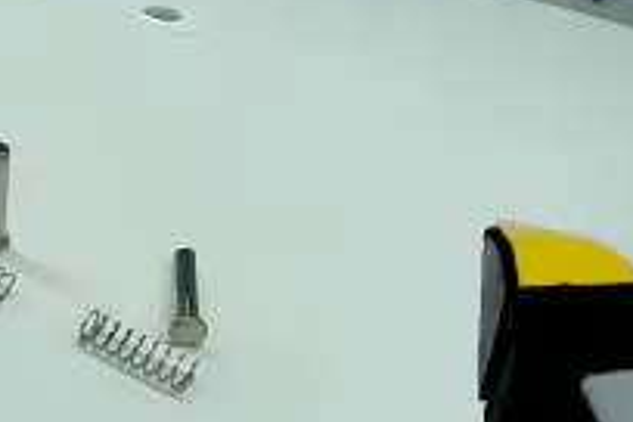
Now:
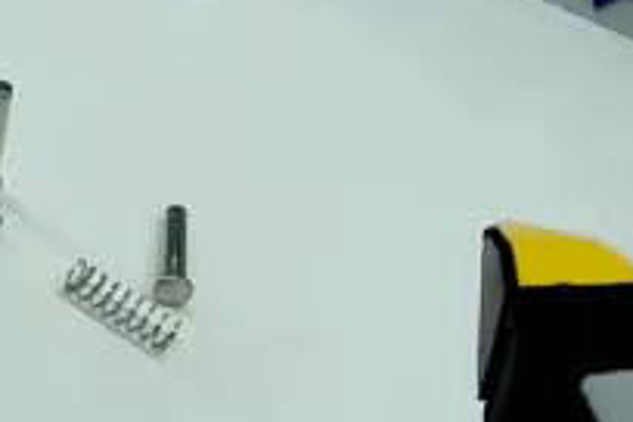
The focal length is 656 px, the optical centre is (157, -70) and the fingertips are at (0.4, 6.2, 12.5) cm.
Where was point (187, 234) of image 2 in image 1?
[197, 274]
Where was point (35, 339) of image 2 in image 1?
[51, 388]
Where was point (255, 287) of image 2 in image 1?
[265, 317]
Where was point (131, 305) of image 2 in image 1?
[147, 350]
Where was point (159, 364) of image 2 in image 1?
[177, 403]
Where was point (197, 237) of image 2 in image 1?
[206, 277]
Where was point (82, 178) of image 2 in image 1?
[89, 227]
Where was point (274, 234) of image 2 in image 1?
[282, 264]
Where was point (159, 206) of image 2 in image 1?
[168, 250]
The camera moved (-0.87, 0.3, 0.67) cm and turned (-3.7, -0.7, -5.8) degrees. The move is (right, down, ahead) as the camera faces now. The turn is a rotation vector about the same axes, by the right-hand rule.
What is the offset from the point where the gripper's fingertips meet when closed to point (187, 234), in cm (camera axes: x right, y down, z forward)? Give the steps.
Same point in image 1: (197, 274)
Lens distortion: too large to triangulate
Depth by eye ≈ 29.6 cm
Right of the camera ≈ 1.5 cm
Down from the camera ≈ 14.8 cm
Offset = (right, down, depth) - fingertips = (1.5, 14.8, 29.6) - (0.4, 6.2, 12.5) = (1.1, 8.6, 17.1) cm
Between the fingers? no
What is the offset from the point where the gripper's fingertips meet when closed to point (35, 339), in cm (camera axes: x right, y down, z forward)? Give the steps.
Same point in image 1: (51, 388)
Lens distortion: too large to triangulate
Depth by eye ≈ 21.3 cm
Right of the camera ≈ -4.7 cm
Down from the camera ≈ 15.7 cm
Offset = (right, down, depth) - fingertips = (-4.7, 15.7, 21.3) - (0.4, 6.2, 12.5) = (-5.1, 9.5, 8.8) cm
Between the fingers? no
